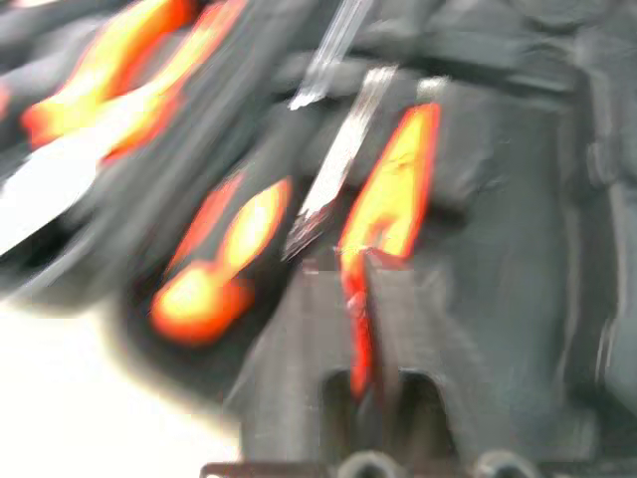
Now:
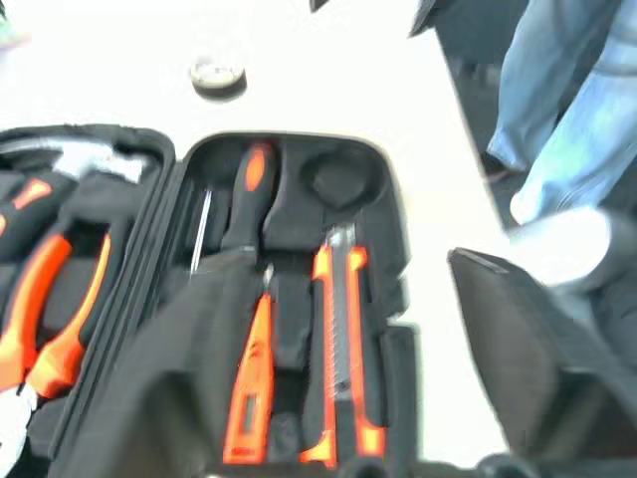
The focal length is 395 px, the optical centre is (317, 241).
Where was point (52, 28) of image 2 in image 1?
out of view
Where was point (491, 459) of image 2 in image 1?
on the gripper
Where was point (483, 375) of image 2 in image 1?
on the gripper
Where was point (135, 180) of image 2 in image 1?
out of view
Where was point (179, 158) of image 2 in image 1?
out of view
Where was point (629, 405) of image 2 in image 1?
on the gripper
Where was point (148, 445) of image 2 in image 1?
on the gripper
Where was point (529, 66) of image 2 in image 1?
out of view
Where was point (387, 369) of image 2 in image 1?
[610, 236]
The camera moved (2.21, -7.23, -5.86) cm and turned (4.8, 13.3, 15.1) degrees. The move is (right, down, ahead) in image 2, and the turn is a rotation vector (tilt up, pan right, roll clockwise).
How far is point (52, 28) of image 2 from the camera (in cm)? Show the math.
Match in image 1: out of view, so can't triangulate
Estimated depth ≈ 40.2 cm
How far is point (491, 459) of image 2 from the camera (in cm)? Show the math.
Match in image 1: it moves with the camera, so can't triangulate
Estimated depth ≈ 5.3 cm
